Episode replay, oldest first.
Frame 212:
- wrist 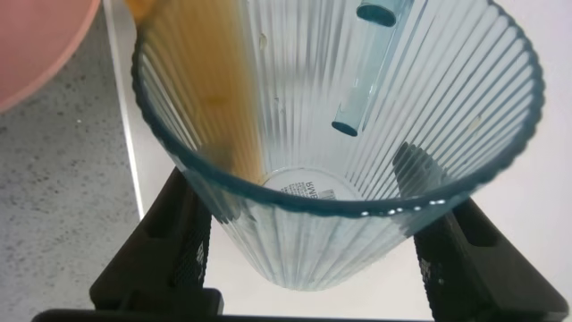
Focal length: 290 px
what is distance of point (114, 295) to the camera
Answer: About 6.3 cm
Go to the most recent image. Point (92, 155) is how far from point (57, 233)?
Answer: About 6.2 cm
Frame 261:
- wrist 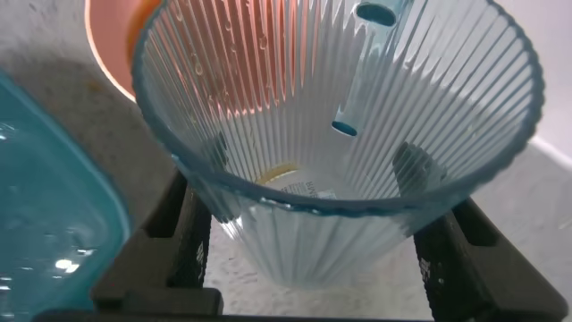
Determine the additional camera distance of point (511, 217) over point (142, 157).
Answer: About 6.9 cm
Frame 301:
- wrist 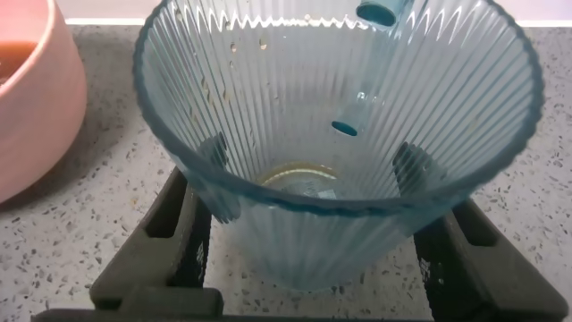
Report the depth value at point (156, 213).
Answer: About 8.4 cm
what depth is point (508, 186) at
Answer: About 16.2 cm
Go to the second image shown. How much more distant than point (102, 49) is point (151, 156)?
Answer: About 6.5 cm
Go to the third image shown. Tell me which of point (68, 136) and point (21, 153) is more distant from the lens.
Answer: Point (68, 136)
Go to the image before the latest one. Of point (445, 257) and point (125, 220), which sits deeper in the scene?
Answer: Point (125, 220)
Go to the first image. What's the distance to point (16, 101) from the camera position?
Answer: About 9.8 cm
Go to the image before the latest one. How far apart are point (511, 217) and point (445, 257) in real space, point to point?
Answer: About 32.8 cm
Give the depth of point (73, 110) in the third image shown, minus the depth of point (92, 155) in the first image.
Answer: -7.3 cm
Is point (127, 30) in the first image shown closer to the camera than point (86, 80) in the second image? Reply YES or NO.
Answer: YES
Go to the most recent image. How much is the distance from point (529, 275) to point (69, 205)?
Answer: About 20.1 cm
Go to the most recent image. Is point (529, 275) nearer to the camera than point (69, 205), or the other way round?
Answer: Point (529, 275)
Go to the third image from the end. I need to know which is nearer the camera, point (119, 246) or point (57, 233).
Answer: Point (57, 233)
